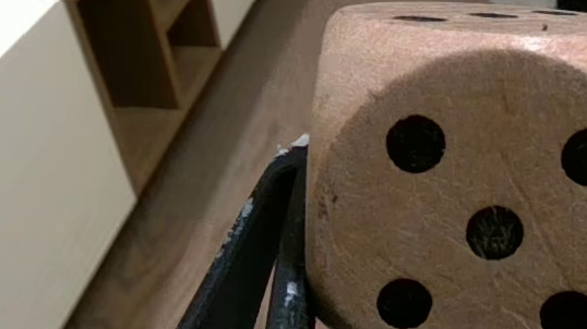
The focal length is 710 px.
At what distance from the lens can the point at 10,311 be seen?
74.1 centimetres

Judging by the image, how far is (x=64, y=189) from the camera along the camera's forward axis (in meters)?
0.814

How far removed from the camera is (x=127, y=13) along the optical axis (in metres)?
0.987

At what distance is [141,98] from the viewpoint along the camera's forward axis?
108.3 cm

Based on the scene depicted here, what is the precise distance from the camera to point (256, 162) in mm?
1172

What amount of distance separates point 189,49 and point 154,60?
0.177 meters

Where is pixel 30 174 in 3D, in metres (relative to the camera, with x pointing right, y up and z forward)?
(-0.259, -0.012, 0.757)

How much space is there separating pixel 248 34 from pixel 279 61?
4.95 inches

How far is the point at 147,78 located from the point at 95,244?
27.7 cm

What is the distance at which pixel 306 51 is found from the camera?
142.3 centimetres

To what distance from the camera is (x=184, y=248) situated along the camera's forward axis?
1046mm

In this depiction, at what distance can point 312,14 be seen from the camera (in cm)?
152.9

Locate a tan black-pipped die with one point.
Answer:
(495,197)

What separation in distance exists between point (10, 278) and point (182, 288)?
11.22 inches

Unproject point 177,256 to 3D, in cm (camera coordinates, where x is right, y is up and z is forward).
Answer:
(-16.3, -13.2, 103.7)
